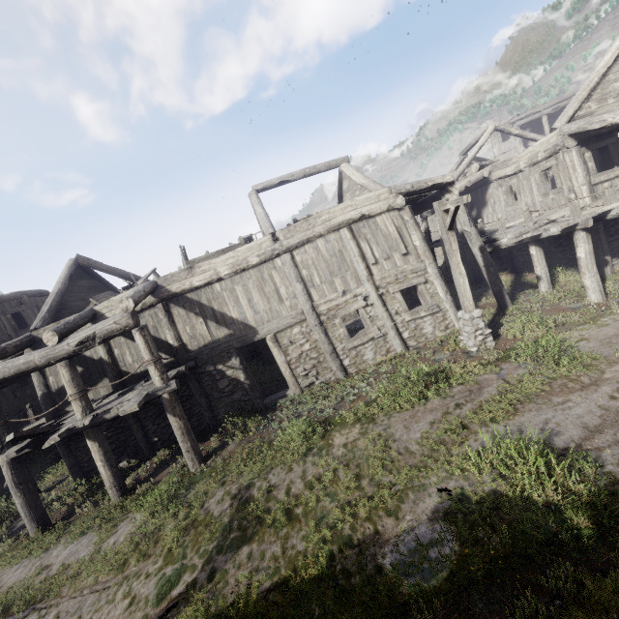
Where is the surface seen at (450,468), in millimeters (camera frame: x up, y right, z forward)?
(-2902, 2566, 5645)

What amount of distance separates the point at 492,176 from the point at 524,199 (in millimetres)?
2416

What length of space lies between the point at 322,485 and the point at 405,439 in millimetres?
2067

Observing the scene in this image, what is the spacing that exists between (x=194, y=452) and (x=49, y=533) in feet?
13.8

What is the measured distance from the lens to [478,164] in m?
16.4

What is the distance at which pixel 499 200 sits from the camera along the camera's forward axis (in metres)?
16.5

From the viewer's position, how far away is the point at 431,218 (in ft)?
80.5

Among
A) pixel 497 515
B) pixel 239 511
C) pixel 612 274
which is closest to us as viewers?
pixel 497 515

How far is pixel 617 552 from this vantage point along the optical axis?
3.86 meters

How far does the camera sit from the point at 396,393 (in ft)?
28.6

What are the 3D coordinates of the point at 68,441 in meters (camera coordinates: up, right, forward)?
(-4.61, -8.43, 10.81)

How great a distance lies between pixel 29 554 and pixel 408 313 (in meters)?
13.0

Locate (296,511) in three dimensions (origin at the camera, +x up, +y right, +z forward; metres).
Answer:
(-3.97, -0.26, 6.09)

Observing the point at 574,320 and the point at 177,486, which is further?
the point at 574,320

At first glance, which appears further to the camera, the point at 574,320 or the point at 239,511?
the point at 574,320

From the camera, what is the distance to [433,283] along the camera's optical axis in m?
11.7

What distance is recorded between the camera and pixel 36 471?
14.4 m

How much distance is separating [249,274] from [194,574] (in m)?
8.25

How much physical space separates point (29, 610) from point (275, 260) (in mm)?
10257

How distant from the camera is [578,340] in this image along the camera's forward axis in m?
8.15

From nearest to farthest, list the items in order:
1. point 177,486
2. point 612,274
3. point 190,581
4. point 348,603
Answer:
point 348,603, point 190,581, point 177,486, point 612,274

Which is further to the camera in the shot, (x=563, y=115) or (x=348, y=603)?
(x=563, y=115)

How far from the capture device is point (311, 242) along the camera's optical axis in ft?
37.1
